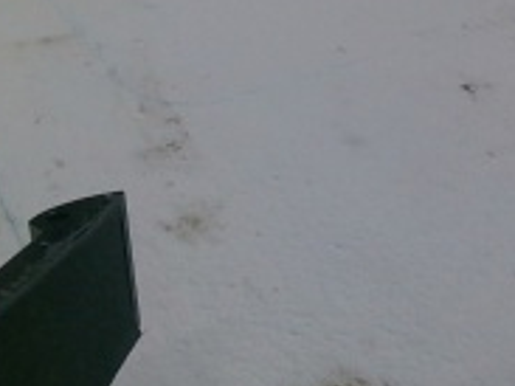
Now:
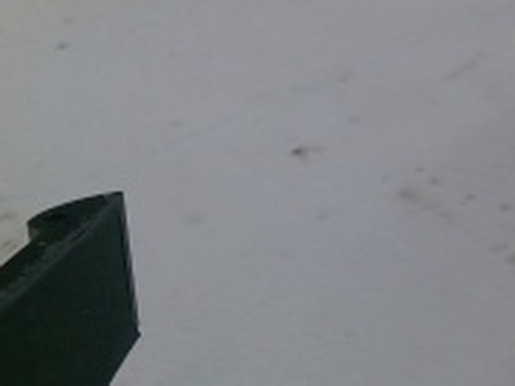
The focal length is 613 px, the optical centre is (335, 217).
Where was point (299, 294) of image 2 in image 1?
[462, 228]
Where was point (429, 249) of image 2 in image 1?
out of view
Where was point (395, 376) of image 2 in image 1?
out of view
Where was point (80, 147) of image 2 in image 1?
[245, 64]
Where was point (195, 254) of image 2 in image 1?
[354, 176]
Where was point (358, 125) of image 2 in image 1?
out of view
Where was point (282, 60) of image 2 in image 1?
out of view
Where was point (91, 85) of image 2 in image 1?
[259, 9]
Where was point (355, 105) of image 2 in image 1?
out of view
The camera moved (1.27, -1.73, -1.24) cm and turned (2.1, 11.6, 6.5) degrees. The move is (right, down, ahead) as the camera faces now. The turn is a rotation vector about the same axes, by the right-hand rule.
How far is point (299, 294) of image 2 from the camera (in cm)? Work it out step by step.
In image 1: (462, 228)
Lens distortion: small
Without the rotation = (462, 228) rotated by (-2.1, -11.6, -6.5) degrees = (338, 243)
Shift in y = 243 - 294 = -51 px
Pixels from centre = 243 - 217 = 26 px
Depth = (focal length * move down - pixels from centre * move ahead) / shift = (613 * (-1.73) - 26 * (-1.24)) / (-51) = (-1060.49 - (-32.24)) / (-51) = -1028.25 / (-51) = 20.2 cm
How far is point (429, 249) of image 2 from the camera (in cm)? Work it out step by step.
In image 1: out of view, so can't triangulate
Depth by eye ~ 22.4 cm
